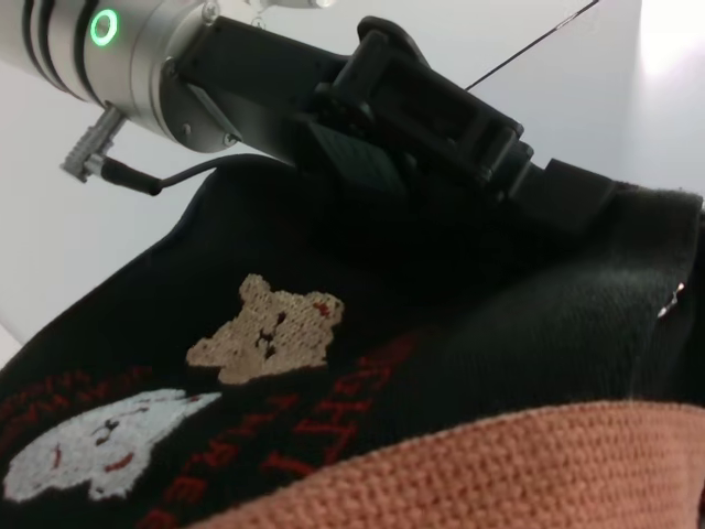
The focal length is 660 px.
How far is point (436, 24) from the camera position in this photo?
77.3 centimetres

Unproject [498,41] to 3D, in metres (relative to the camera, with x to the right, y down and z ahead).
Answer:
(0.165, -0.268, 0.800)

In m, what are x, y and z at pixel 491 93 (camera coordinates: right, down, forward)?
(0.156, -0.205, 0.792)

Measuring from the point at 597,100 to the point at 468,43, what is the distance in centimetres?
16.2

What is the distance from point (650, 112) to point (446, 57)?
0.235 m

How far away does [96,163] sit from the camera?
220mm

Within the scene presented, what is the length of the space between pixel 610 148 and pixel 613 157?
0.012m

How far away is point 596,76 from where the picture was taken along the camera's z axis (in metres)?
0.768

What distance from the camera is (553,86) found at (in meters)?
0.777

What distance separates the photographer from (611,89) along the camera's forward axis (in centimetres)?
75.7

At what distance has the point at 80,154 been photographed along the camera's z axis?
22.0 cm

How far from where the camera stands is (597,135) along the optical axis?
0.736 meters

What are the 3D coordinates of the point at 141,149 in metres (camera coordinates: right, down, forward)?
(-0.219, -0.117, 0.673)

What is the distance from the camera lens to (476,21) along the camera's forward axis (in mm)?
785

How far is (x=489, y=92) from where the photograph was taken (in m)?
0.793

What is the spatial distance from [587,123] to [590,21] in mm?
142
